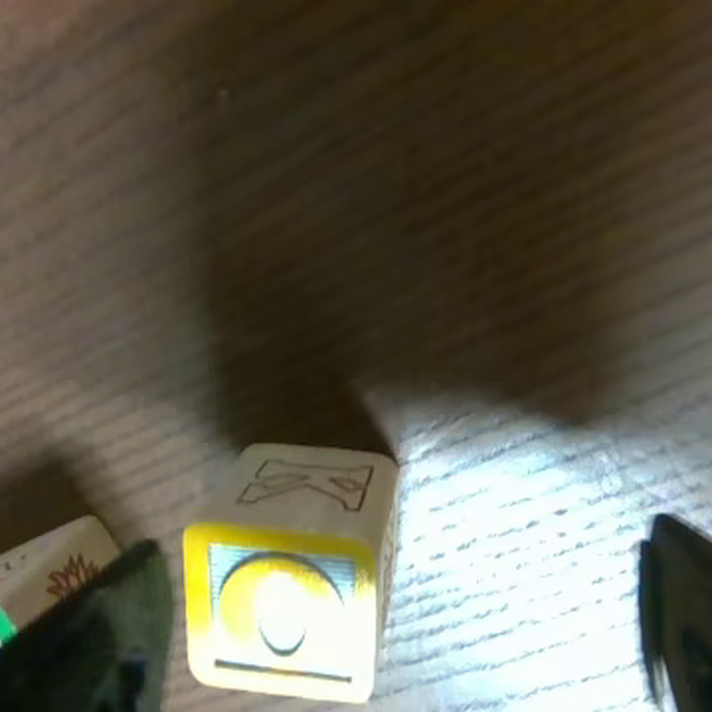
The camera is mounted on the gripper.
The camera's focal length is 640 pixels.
The left/right displacement of the block seen at (x=289, y=536) relative to the tool tip is 1.5 centimeters to the left.
